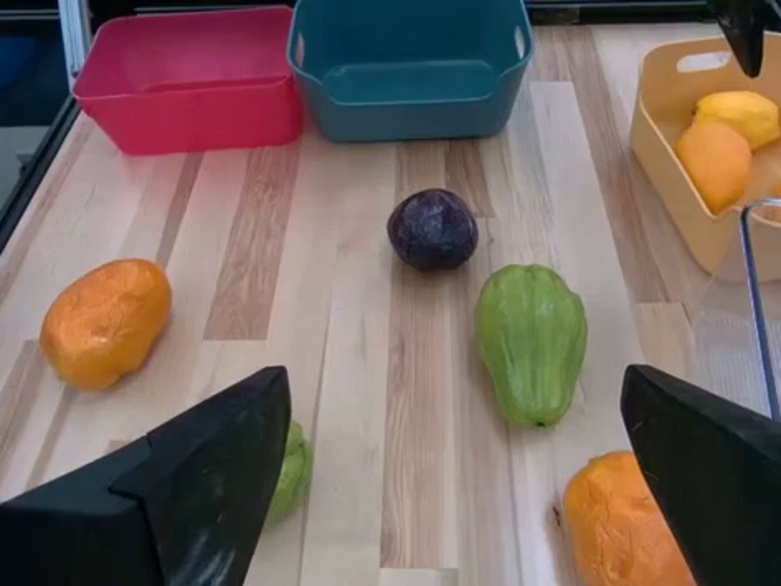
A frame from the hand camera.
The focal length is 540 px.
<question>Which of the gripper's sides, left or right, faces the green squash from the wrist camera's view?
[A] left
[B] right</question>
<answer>[B] right</answer>
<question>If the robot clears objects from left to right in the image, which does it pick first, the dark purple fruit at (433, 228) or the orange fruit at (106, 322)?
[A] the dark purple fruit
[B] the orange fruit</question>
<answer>[B] the orange fruit</answer>
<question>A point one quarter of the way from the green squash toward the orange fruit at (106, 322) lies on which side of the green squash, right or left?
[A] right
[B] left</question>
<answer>[B] left</answer>
